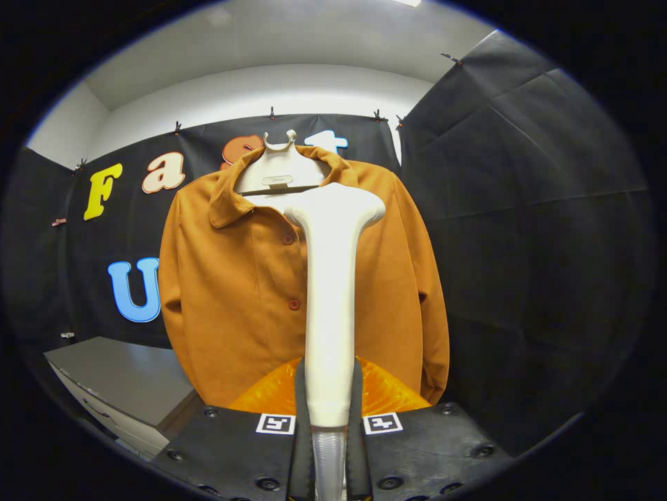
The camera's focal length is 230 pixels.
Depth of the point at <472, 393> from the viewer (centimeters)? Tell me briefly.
The camera sees the point at <472, 393> at a depth of 50.8 centimeters.
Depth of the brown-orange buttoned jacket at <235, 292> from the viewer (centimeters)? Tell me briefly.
The camera sees the brown-orange buttoned jacket at <235, 292> at a depth of 29.3 centimeters.
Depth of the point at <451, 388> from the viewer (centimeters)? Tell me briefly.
The camera sees the point at <451, 388> at a depth of 61.3 centimeters.
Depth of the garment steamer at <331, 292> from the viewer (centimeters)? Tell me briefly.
The camera sees the garment steamer at <331, 292> at a depth of 12.8 centimeters.
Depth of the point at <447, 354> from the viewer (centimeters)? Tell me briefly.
The camera sees the point at <447, 354> at a depth of 32.2 centimeters.
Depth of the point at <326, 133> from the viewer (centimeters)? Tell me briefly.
The camera sees the point at <326, 133> at a depth of 100.1 centimeters.
